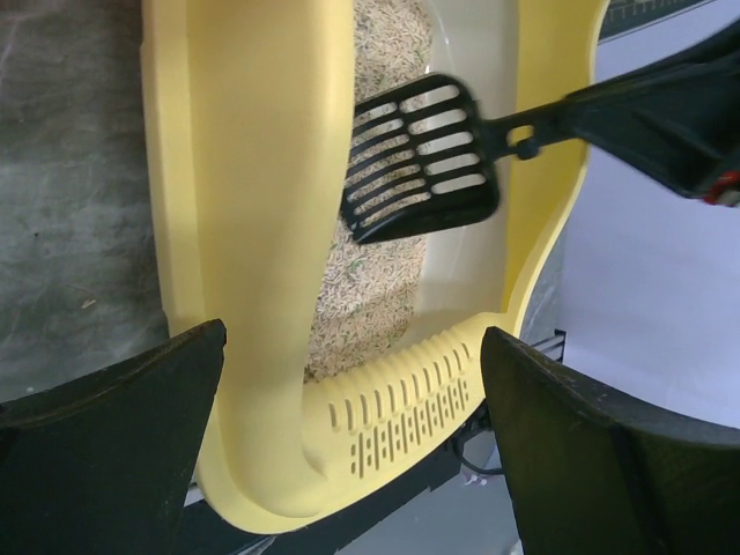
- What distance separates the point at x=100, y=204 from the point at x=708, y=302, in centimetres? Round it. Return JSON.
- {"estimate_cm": 76}
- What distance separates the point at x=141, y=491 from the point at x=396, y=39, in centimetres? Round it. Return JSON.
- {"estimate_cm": 34}
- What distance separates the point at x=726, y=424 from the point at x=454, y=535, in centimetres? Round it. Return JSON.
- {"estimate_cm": 43}
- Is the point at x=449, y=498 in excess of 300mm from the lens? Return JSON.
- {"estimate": true}
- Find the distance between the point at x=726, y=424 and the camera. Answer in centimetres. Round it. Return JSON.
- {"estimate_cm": 64}
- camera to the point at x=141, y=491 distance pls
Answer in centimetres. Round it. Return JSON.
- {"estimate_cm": 10}
